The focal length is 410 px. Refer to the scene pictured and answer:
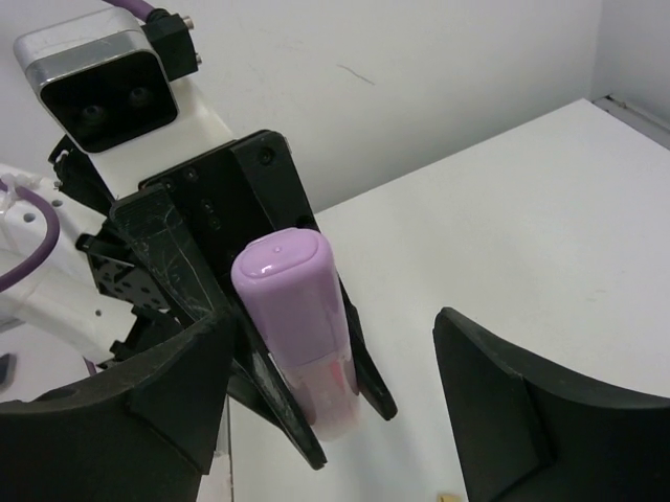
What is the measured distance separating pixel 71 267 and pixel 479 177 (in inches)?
22.65

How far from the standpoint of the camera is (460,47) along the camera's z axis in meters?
0.697

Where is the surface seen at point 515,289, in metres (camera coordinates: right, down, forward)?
(0.219, 0.044, 0.513)

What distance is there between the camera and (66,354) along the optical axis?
0.708 metres

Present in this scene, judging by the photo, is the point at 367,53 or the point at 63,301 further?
the point at 367,53

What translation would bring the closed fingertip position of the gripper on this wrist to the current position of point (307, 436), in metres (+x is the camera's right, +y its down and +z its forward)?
(-0.010, 0.041, -0.005)

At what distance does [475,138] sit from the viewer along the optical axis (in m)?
0.827

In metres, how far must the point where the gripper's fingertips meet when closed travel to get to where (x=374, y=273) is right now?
0.461

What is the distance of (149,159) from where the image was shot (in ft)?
0.568

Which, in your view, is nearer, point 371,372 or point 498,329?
point 371,372

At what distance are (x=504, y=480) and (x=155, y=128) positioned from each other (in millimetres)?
173

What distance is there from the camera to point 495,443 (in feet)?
0.307

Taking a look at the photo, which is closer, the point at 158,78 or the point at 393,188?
the point at 158,78

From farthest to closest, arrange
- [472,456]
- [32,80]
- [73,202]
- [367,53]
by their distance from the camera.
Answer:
1. [367,53]
2. [73,202]
3. [32,80]
4. [472,456]

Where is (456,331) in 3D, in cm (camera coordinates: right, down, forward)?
(3.5, 2.3, 12.2)

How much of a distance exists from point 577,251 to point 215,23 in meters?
0.593

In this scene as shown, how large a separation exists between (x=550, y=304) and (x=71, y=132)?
49.3cm

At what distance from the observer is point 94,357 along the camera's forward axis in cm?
42.1

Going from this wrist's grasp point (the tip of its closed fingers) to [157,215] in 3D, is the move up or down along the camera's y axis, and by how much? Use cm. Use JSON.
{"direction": "up", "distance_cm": 3.8}

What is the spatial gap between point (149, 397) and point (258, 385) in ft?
0.237

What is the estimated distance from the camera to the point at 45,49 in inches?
5.34

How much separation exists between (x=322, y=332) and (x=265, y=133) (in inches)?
3.84

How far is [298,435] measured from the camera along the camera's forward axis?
5.65 inches

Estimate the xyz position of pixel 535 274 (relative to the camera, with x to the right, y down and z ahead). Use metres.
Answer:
(0.247, 0.026, 0.518)

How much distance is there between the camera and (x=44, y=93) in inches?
5.28

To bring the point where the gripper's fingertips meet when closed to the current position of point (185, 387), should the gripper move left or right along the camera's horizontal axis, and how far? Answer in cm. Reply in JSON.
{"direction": "left", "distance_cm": 3.6}

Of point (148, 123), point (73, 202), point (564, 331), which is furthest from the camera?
point (564, 331)
